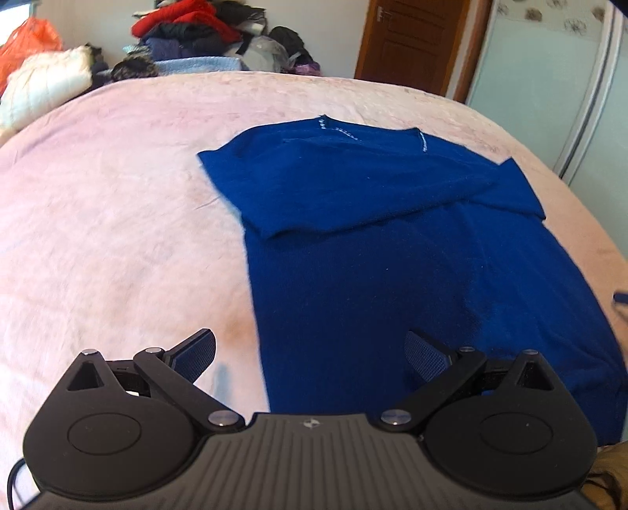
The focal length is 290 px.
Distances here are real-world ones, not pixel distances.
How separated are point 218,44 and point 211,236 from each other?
1.781m

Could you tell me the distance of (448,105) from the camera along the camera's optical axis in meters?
0.682

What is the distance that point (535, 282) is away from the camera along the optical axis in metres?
0.219

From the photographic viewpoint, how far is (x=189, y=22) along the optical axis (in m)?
1.152

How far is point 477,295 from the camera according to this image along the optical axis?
199 mm

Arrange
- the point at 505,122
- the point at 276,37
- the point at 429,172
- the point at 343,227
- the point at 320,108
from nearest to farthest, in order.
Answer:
the point at 343,227
the point at 429,172
the point at 320,108
the point at 505,122
the point at 276,37

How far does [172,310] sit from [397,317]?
0.138 metres

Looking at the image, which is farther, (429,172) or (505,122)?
(505,122)

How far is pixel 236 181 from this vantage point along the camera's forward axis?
25.3 centimetres

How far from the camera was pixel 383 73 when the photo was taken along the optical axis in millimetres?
2112

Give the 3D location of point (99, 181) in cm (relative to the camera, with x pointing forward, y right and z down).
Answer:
(24.4, -22.2, -8.1)

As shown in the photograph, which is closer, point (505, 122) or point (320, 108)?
point (320, 108)

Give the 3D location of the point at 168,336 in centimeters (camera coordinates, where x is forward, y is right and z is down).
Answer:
(14.7, -7.9, 4.3)

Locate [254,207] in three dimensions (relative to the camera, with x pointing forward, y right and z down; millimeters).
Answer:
(229, -44, -41)

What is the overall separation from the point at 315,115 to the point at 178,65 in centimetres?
73.1

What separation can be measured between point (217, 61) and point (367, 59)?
1.766 m

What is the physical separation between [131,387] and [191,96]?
0.527 meters

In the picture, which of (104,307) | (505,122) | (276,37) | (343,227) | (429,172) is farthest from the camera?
(276,37)

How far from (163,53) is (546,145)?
1.939 meters

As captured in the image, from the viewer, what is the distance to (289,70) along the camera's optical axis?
1751 mm

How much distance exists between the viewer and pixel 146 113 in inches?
14.79

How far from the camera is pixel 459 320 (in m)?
0.182

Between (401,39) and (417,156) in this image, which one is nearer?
(417,156)
